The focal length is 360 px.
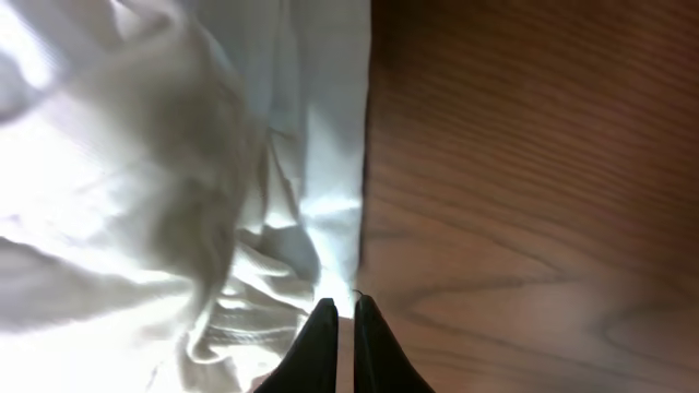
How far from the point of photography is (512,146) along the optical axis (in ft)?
0.522

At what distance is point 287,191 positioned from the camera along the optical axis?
151 millimetres

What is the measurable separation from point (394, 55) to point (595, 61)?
0.275 feet

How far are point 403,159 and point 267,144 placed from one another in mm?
60

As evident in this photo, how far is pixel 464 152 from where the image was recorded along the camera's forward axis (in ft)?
0.520

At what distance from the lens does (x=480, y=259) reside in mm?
190

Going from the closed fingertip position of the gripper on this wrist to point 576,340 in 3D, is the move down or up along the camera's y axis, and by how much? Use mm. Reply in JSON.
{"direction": "down", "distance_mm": 61}

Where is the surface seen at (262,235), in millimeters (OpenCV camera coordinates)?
(-36, 17, 153)

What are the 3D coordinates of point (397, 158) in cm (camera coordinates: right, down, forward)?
(2.2, -1.6, 15.7)

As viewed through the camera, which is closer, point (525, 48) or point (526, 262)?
point (525, 48)

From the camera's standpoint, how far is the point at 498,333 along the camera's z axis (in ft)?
0.726

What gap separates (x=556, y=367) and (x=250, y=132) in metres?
0.258

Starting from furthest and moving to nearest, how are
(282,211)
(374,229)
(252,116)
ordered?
(374,229) → (282,211) → (252,116)

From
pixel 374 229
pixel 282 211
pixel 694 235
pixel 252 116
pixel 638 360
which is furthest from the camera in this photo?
pixel 638 360

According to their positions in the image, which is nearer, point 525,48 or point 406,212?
point 525,48

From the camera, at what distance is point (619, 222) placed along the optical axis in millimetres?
186

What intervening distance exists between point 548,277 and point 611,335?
0.082 m

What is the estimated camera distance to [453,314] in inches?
8.25

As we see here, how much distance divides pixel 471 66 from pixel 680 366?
11.30 inches

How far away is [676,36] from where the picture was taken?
0.142 m

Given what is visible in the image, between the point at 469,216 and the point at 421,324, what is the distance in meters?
0.077

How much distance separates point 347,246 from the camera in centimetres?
16.9

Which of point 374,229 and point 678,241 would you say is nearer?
point 374,229

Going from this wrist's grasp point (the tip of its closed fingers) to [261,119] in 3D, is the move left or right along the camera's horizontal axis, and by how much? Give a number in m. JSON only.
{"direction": "left", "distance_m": 0.032}

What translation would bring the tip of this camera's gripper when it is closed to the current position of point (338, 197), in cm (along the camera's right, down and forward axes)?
(-0.3, -3.4, 6.3)

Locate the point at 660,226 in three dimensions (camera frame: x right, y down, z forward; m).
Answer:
(0.170, 0.017, 0.190)

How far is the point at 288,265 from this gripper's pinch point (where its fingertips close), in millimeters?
73
